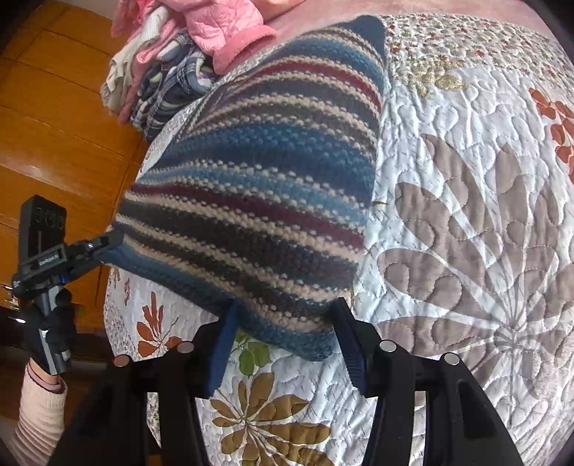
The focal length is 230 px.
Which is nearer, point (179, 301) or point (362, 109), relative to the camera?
point (362, 109)

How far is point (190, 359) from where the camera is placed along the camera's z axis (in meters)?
0.069

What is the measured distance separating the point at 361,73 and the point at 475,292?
171mm

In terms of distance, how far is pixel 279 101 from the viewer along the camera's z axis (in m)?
0.130

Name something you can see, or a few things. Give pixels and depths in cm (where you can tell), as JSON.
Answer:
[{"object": "floral quilt", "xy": [470, 215], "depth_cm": 11.4}, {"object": "wooden wardrobe", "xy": [44, 122]}]

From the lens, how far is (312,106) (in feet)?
0.416

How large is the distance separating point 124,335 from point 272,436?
42.4cm

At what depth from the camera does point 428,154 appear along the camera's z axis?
0.135m

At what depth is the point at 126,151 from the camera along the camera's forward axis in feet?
4.229

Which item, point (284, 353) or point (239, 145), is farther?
point (284, 353)

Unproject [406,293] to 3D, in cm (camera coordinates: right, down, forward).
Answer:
(7.7, 3.8, 12.7)

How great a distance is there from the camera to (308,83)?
0.130m

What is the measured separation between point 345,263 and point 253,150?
0.084 m

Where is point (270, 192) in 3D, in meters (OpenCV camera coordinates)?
(-0.009, -0.022, 0.123)

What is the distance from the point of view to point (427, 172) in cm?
13.5

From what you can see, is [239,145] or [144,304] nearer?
[239,145]

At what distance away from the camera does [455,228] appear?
0.119m

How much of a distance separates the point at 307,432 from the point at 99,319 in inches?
73.34
